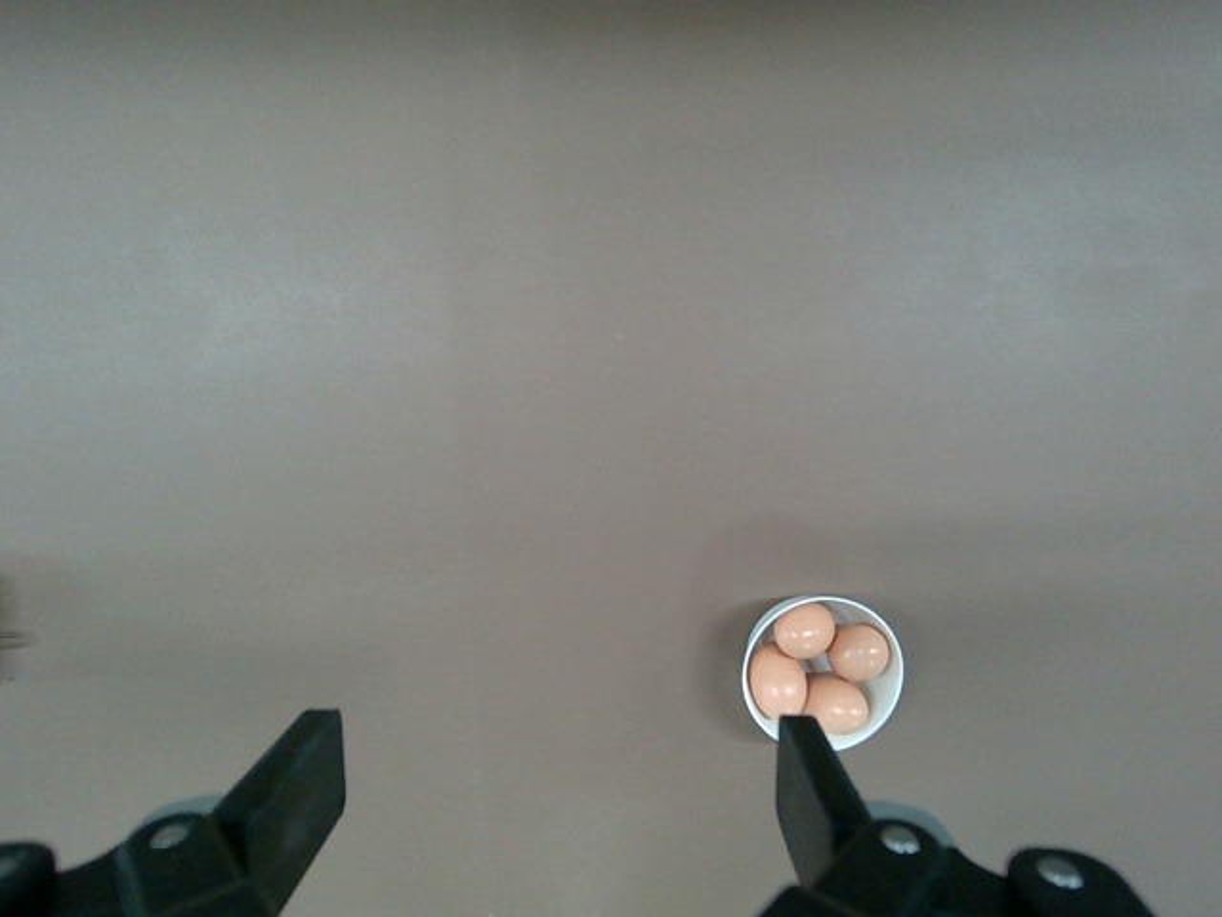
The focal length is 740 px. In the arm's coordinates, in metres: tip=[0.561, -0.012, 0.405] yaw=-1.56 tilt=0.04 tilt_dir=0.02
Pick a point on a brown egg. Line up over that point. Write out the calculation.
Brown egg: pixel (837, 705)
Where the gripper would land: (597, 498)
Offset right in the image ~ 0.167 m
Offset up in the image ~ -0.142 m
Image right, in the arm's axes = (cos(yaw), sin(yaw)) = (cos(-1.56), sin(-1.56)) = (0.011, -1.000)
Image up, in the arm's axes = (-sin(yaw), cos(yaw)) = (1.000, 0.011)
Move = offset right * image right + offset up * image up = 0.167 * (0.011, -1.000) + (-0.142) * (1.000, 0.011) = (-0.140, -0.169) m
New position = tip + move = (0.561, -0.012) + (-0.140, -0.169) = (0.421, -0.181) m
Length of the move = sqrt((-0.140)**2 + (-0.169)**2) = 0.219 m
Already lined up (within 0.02 m)? 0.219 >= 0.02, so no
